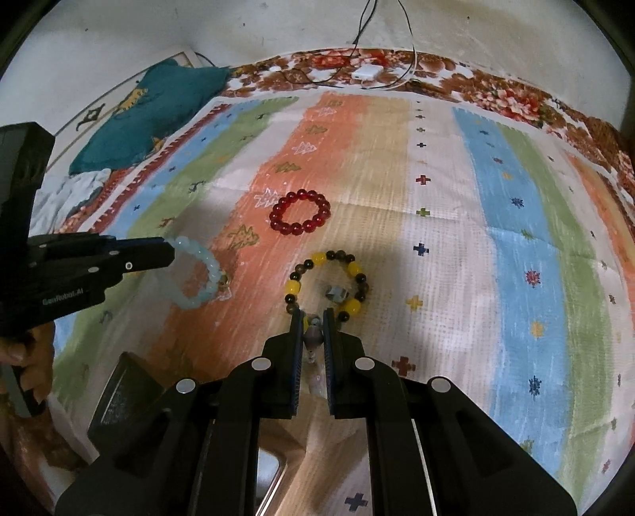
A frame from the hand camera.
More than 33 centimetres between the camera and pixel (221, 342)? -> nope
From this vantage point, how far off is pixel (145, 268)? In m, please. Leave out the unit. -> 0.135
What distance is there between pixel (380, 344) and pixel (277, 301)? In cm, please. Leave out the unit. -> 9.8
